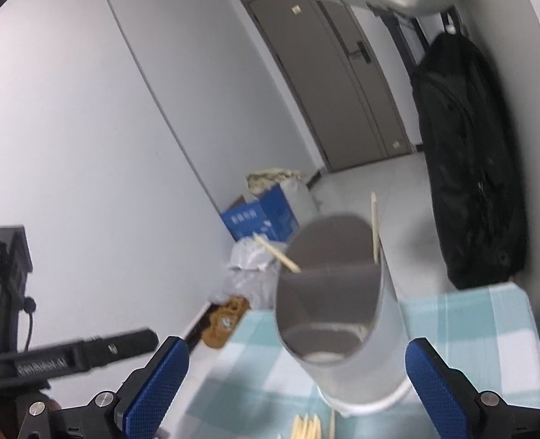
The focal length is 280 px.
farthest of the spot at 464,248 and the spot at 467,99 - The spot at 464,248.
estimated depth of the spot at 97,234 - 38.1 in.
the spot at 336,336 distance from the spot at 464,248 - 12.0 in.
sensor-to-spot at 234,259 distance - 56.2 in.
